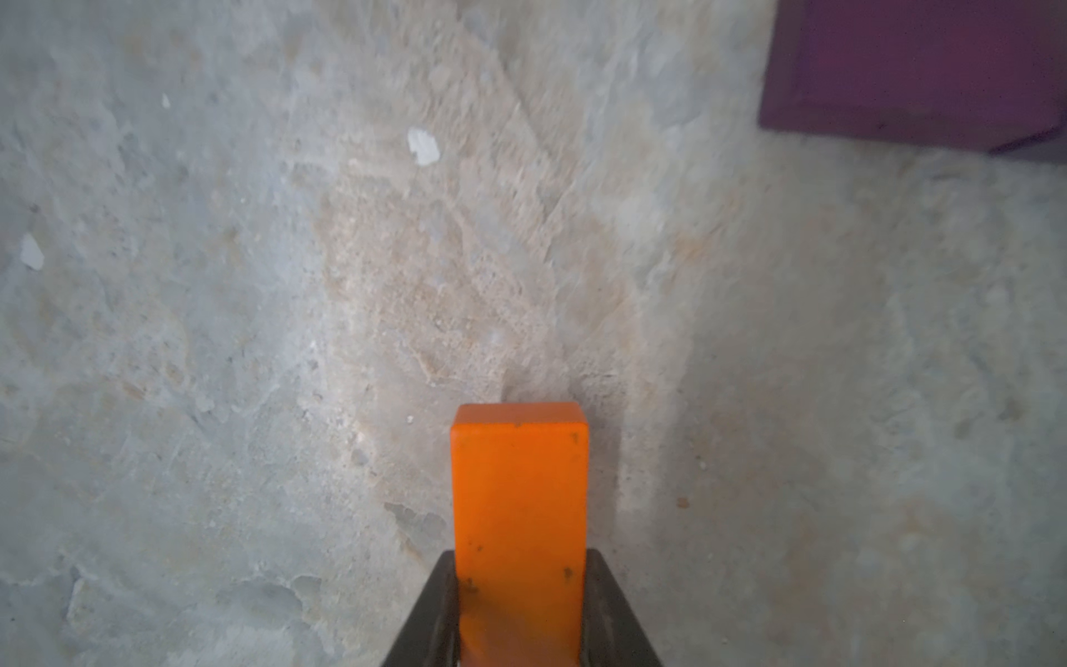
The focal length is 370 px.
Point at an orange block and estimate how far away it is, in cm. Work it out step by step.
Pixel: (520, 446)
Endpoints: (455, 534), (585, 534)
Apparent span = 585 - 455 = 130 px
True span ≈ 2.8 cm
Depth = focal length · true span / apparent span = 370 · 2.8 / 130 = 8.0 cm
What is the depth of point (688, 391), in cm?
11.0
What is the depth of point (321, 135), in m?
0.100
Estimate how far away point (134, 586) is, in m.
0.117
